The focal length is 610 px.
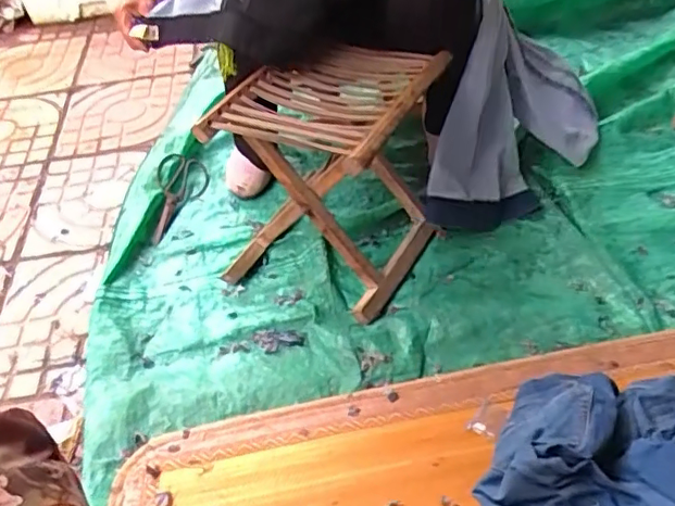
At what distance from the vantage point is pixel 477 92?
107.8 cm

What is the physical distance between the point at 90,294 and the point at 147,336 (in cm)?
15.9

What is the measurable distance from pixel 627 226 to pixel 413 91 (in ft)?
1.463

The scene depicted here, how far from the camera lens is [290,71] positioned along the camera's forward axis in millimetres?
882

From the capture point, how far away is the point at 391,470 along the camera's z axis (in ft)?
2.501

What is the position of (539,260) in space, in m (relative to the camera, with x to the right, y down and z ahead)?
(0.338, 0.012, 1.019)

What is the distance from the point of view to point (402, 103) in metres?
0.824

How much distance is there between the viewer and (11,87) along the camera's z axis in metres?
1.705

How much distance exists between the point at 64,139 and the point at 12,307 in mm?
538

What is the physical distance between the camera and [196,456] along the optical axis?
803 mm

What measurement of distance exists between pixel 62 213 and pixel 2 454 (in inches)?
40.98

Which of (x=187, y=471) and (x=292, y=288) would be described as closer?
(x=187, y=471)

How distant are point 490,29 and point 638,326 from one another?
543 mm

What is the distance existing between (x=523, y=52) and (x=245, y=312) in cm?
70.9

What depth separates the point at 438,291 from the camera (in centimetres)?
97.7

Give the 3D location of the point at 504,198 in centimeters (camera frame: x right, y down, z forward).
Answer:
(30.2, -9.9, 109.9)

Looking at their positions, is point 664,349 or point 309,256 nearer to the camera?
point 664,349

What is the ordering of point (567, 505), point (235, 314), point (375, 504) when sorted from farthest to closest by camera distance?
point (235, 314), point (375, 504), point (567, 505)

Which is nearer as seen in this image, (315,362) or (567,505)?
(567,505)

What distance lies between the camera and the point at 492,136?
1111mm

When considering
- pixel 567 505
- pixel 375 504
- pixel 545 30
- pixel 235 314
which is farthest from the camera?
pixel 545 30

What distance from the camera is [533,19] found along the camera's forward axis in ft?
5.471

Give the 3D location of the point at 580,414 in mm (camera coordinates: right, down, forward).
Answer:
(273, 181, 685)
